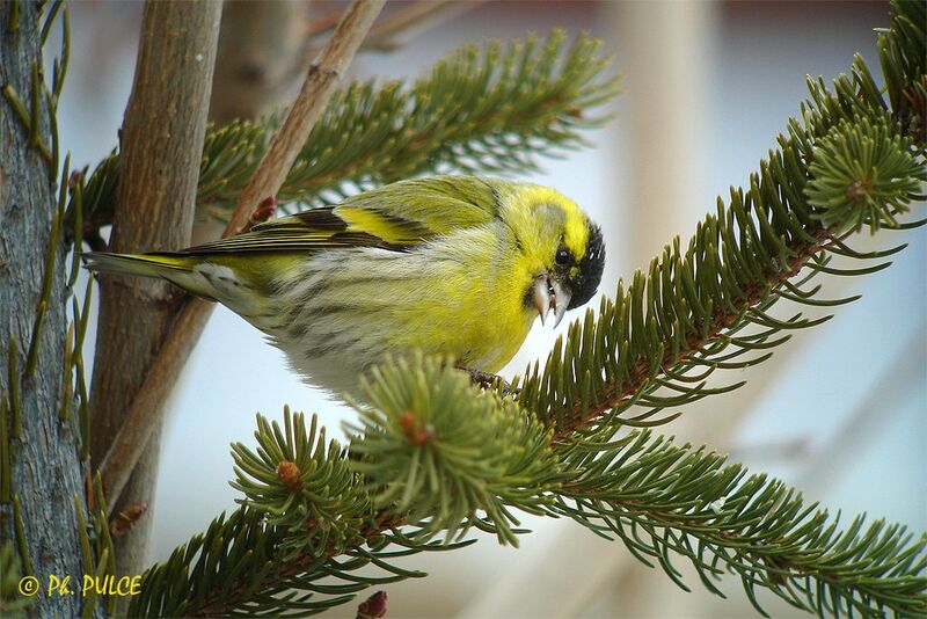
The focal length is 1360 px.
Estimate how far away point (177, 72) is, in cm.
25.7
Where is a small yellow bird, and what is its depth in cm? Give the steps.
Pixel: (398, 274)
Opposite edges: (88, 267), (603, 260)
Apparent span = √((603 - 88)² + (267 - 260)²) = 515 px
Real span ≈ 11.9 cm
Distance from the camera = focal length · real span / apparent span = 1360 · 11.9 / 515 = 31.4 cm
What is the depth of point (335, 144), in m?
0.298
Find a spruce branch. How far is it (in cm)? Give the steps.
Pixel: (414, 128)
Opposite edges: (85, 206), (613, 81)
Apparent span = √((613 - 85)² + (206 - 81)²) = 543 px
Real span ≈ 12.2 cm
Distance from the camera = focal length · real span / apparent span = 1360 · 12.2 / 543 = 30.6 cm
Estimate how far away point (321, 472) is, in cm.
21.8
